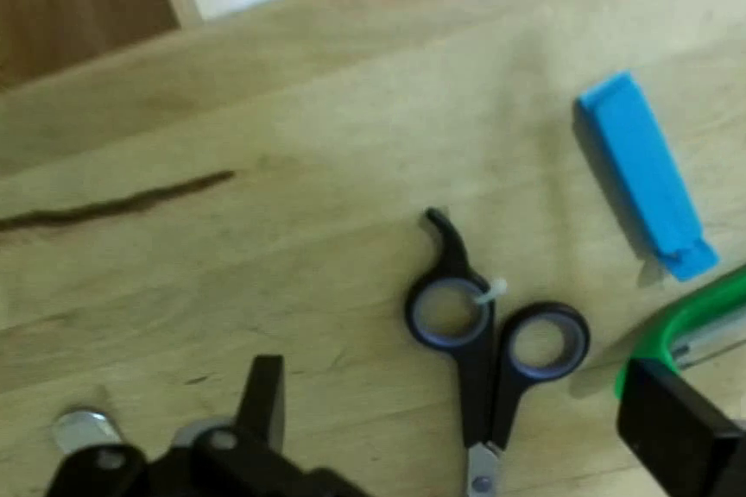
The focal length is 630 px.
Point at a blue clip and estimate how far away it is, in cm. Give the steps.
Location: (646, 176)
Endpoints: (602, 82), (700, 272)
Size in the image = √((700 − 602)² + (272 − 82)²) = 214 px
Actual size ≈ 6.5 cm
Distance = focal length × actual size ÷ size in the image = 630 × 6.5 ÷ 214 = 19.1 cm
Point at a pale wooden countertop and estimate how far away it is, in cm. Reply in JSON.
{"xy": [291, 283], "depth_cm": 20.7}
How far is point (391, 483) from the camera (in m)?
0.246
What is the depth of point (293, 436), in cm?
23.8
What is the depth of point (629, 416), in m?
0.155
